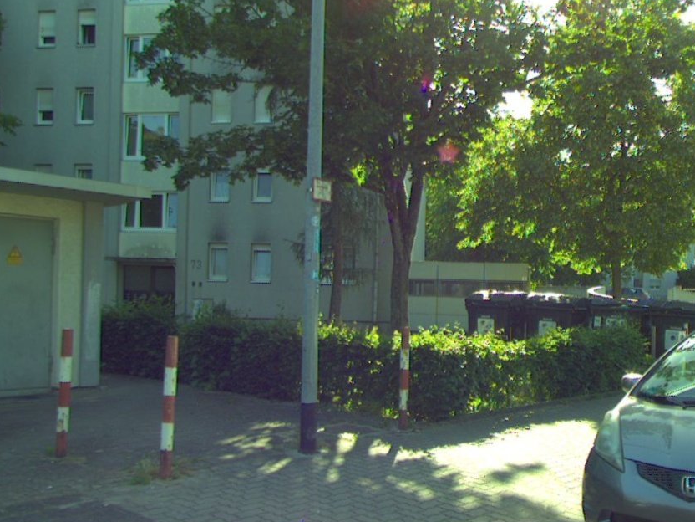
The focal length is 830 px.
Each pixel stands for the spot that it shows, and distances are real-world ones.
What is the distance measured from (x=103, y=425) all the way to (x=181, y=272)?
20332mm

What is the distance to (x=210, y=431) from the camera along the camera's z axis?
27.2 feet

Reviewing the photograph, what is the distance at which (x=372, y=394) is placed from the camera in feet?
32.9

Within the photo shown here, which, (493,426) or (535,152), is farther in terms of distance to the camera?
(535,152)

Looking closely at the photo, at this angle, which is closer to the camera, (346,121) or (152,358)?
(346,121)

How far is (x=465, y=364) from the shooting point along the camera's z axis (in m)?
9.74

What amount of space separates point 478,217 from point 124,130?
45.3ft

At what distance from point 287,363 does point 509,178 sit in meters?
12.8

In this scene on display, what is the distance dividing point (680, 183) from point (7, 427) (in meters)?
17.6

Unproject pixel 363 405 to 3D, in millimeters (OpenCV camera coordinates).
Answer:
(214, 1776, 10506)

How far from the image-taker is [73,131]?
97.6 feet

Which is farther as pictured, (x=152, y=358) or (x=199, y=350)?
(x=152, y=358)

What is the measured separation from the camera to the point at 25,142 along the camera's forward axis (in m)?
30.1

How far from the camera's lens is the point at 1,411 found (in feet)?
30.6

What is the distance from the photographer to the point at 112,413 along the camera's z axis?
935cm

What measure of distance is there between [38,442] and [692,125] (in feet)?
61.2

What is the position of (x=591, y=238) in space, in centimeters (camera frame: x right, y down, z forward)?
(643, -55, 2171)

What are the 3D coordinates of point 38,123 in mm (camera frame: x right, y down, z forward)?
(-11036, -4690, 30042)

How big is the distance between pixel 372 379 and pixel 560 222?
12.8m

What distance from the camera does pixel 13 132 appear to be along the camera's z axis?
3018 centimetres

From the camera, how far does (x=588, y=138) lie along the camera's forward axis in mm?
21025

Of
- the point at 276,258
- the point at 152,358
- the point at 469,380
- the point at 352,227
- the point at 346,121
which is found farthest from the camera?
the point at 276,258

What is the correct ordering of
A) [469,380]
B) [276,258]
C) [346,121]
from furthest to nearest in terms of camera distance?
[276,258], [346,121], [469,380]
